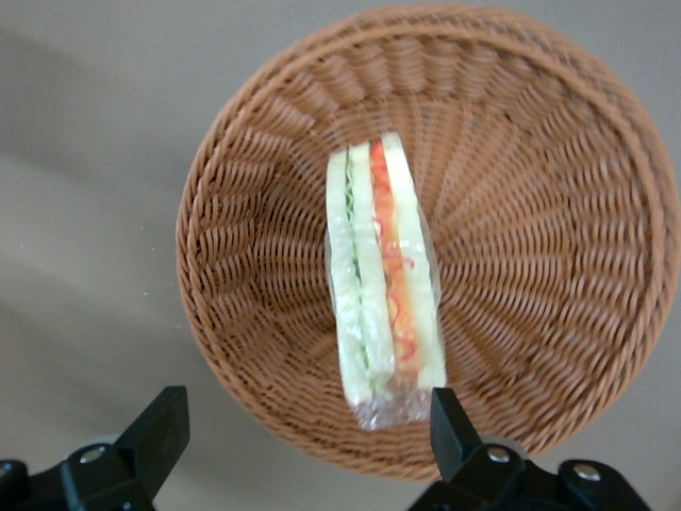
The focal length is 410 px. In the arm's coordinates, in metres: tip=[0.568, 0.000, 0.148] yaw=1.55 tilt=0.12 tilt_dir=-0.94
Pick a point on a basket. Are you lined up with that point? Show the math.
Basket: at (540, 160)
Spot straight below the gripper: (344, 286)
Offset right in the image ≈ 0.128 m
Offset up in the image ≈ 0.088 m
Image right, in the arm's axes = (cos(yaw), sin(yaw)) = (cos(1.55), sin(1.55)) = (0.021, 1.000)
Image up, in the arm's axes = (-sin(yaw), cos(yaw)) = (-1.000, 0.021)
Move = offset right × image right + offset up × image up = 0.128 × (0.021, 1.000) + 0.088 × (-1.000, 0.021) = (-0.085, 0.130) m
Target = tip + move = (0.568, 0.000) + (-0.085, 0.130) = (0.483, 0.130) m
Distance to move = √((-0.085)² + 0.130²) = 0.155 m
Lined up (within 0.02 m)? 0.155 ≥ 0.02, so no
